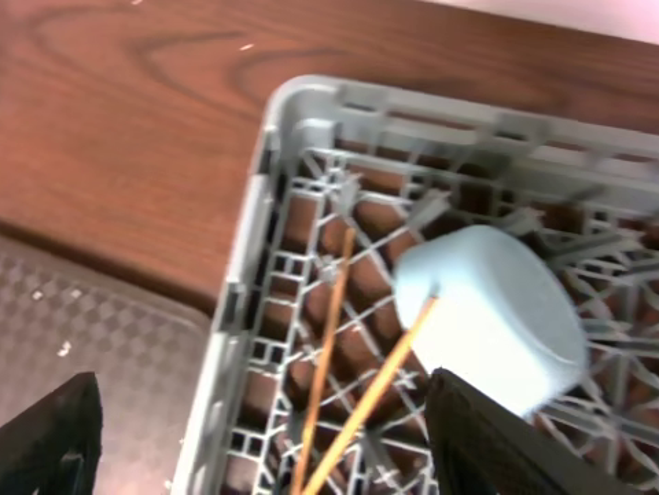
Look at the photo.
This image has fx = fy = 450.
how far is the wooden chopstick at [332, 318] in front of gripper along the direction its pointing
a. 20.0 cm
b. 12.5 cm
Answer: a. 20.0 cm
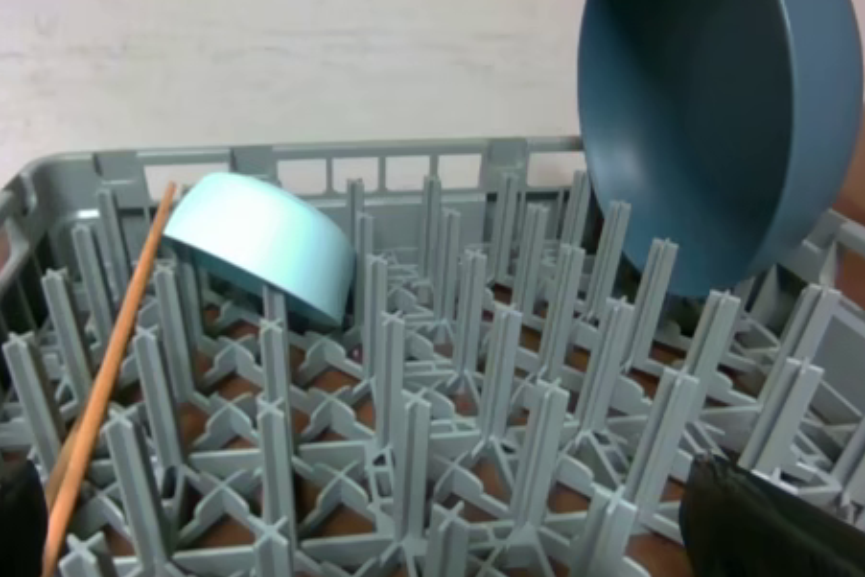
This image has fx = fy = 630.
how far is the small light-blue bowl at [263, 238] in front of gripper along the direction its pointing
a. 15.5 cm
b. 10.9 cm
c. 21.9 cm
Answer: c. 21.9 cm
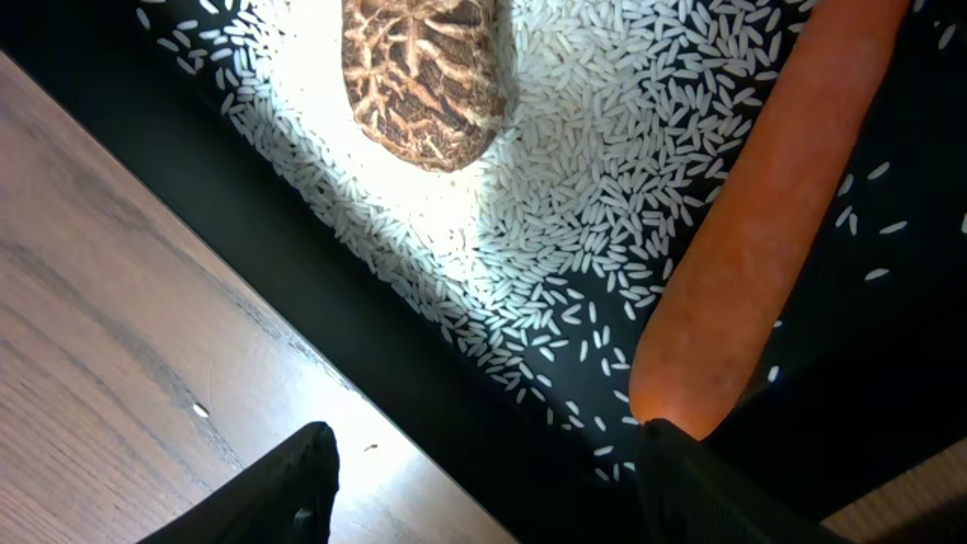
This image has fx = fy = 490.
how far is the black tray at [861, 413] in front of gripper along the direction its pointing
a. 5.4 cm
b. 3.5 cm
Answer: b. 3.5 cm
